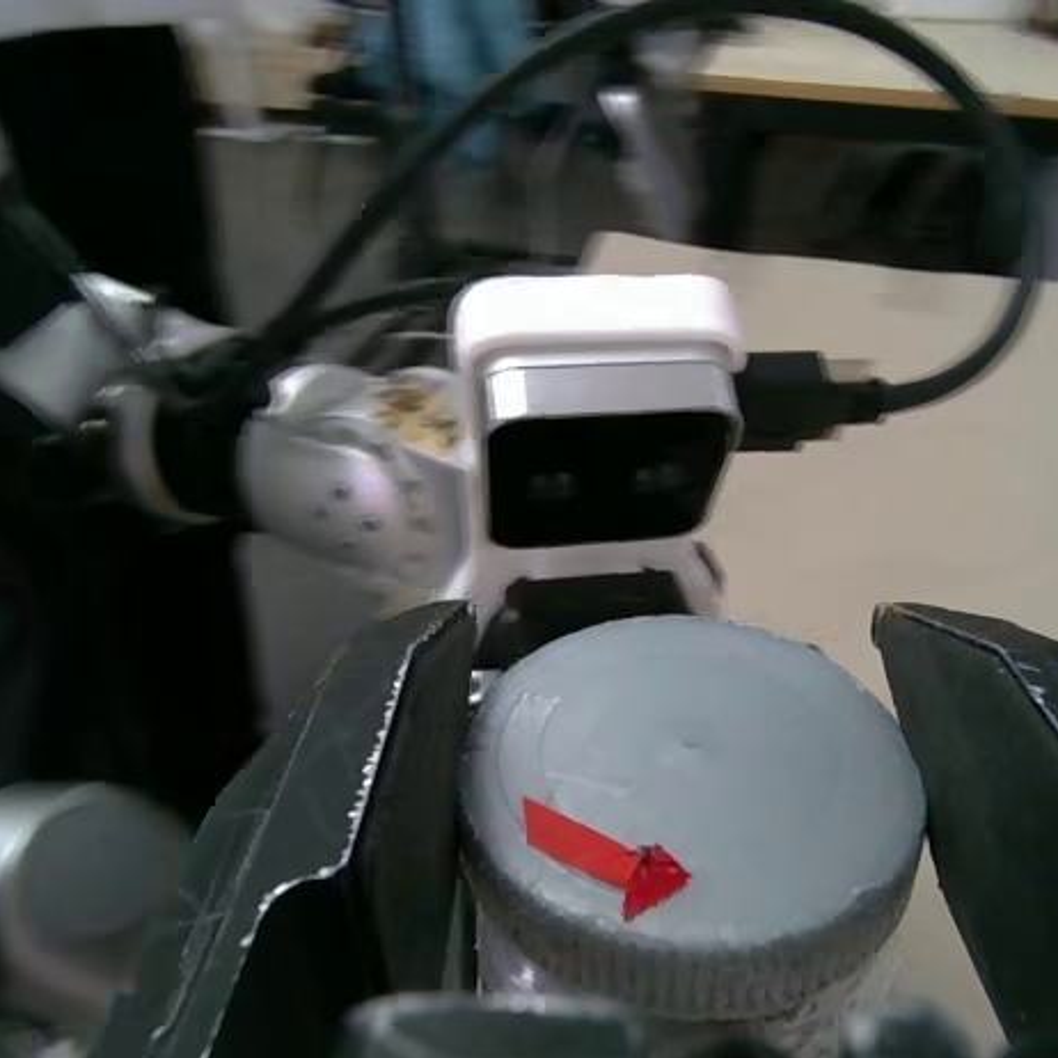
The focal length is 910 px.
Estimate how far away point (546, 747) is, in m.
0.09
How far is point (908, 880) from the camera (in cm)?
8.0
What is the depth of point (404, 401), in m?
0.26
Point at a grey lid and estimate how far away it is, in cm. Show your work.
Position in the image: (717, 743)
Endpoints: (465, 760), (911, 872)
Apparent size = sqrt((911 - 465)^2 + (872 - 760)^2) = 460 px
Actual size: about 4.2 cm
Distance from the camera = focal length * actual size / apparent size = 910 * 4.2 / 460 = 8.3 cm
